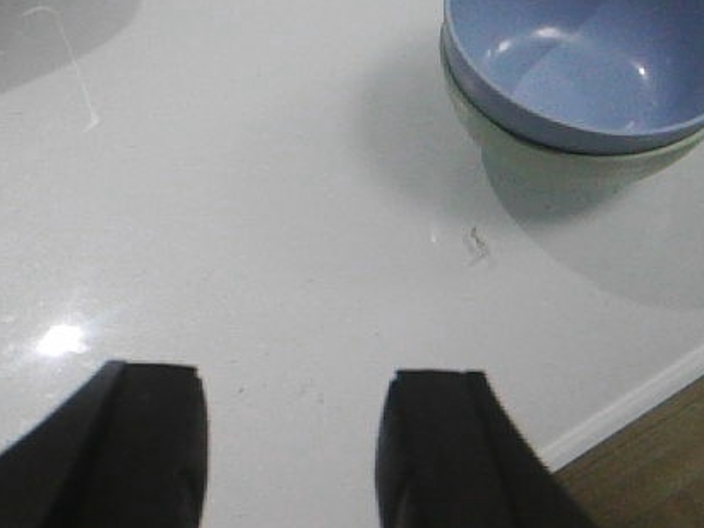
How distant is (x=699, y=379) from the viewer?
1.234ft

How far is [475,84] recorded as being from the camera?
358 mm

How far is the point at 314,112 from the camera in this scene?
451 millimetres

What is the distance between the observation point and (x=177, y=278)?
1.319 feet

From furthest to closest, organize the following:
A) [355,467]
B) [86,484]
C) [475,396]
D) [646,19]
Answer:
[646,19] → [355,467] → [475,396] → [86,484]

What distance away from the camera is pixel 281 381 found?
1.229 feet

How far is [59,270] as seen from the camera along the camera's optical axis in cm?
40.7

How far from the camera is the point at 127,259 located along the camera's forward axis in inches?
16.07

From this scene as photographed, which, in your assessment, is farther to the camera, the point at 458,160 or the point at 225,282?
the point at 458,160

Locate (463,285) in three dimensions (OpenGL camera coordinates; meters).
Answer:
(0.052, -0.010, -0.395)

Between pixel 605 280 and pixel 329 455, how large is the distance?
149 millimetres

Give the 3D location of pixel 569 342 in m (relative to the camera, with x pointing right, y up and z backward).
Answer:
(0.095, -0.034, -0.380)

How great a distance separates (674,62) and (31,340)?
334mm

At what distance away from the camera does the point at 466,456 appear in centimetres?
9.7

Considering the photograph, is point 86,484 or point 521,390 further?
point 521,390

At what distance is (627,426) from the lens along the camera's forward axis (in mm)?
366

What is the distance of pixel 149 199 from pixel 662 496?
91.6 cm

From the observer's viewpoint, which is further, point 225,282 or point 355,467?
point 225,282

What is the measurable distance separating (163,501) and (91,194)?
36.5 cm

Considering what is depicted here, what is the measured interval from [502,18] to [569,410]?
19.6cm

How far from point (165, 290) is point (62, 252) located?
5.9 centimetres

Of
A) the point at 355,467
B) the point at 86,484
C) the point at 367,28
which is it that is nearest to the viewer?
the point at 86,484

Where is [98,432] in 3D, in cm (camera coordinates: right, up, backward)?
(-2.9, -1.9, -9.5)
